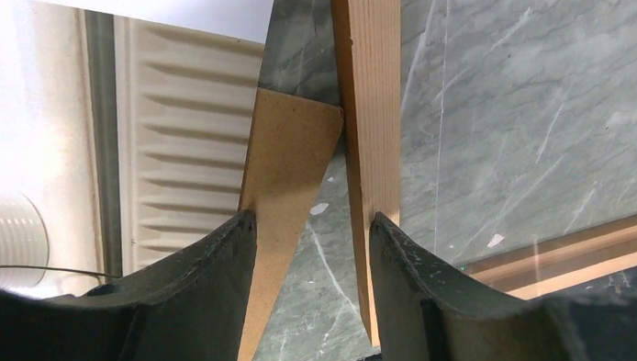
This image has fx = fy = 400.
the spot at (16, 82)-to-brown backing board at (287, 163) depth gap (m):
0.035
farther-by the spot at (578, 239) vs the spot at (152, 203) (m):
0.086
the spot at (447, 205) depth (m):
0.187
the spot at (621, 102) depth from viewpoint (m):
0.174
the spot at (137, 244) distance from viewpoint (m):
0.148
